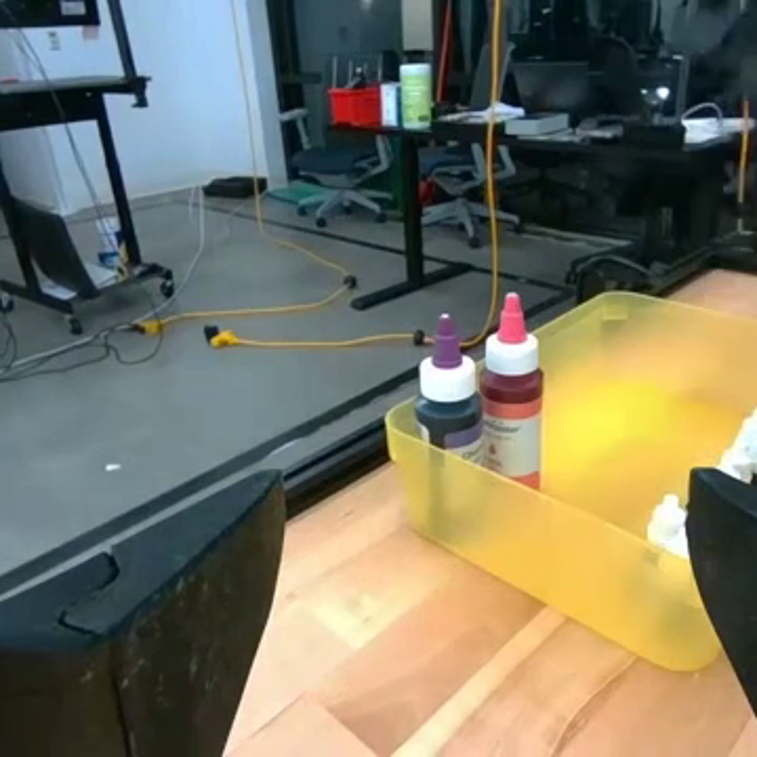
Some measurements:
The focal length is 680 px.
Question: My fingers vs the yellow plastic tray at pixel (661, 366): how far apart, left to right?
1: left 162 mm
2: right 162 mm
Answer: 2

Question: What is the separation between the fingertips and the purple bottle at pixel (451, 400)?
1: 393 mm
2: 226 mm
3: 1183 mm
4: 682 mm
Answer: 2

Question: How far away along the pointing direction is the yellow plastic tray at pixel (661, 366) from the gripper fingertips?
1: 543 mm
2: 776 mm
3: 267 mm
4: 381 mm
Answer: 4

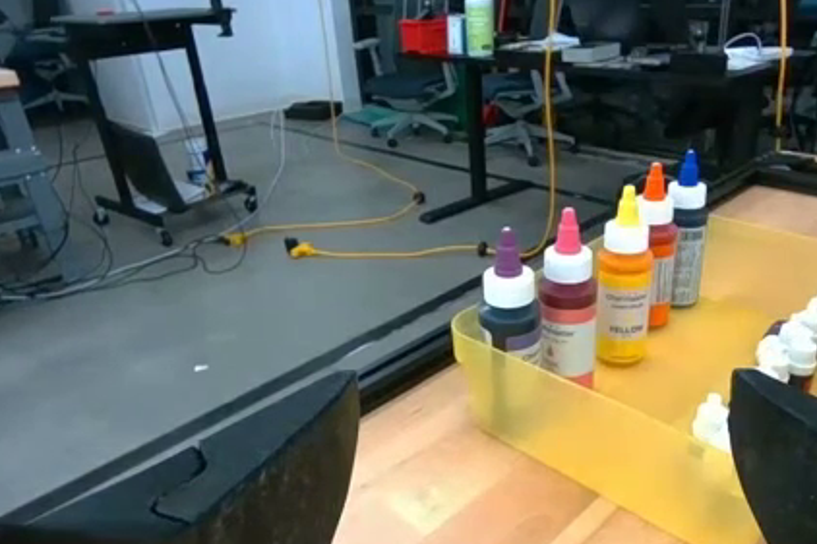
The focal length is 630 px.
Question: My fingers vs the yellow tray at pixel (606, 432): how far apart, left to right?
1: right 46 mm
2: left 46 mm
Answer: 1

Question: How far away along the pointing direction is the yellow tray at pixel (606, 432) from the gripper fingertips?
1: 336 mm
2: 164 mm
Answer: 2

